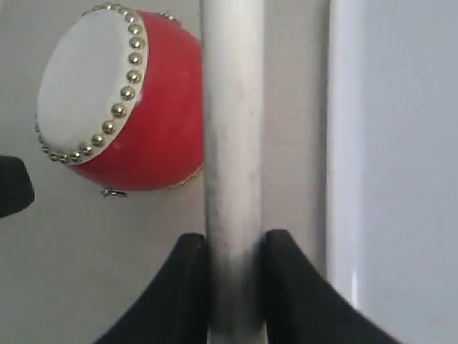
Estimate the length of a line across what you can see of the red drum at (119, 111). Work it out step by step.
Real size ≈ 12.6 cm
Edges: (119, 5), (119, 191)
Size in pixels = 191 - 5 = 186 px
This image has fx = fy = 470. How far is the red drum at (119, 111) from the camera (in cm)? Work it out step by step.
Depth = focal length · real size / size in pixels = 470 · 12.6 / 186 = 31.8 cm
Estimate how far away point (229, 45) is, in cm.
9.4
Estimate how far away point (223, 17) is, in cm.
9.4
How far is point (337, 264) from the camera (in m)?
0.278
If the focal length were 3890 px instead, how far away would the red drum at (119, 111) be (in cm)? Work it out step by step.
Depth = focal length · real size / size in pixels = 3890 · 12.6 / 186 = 263.5 cm
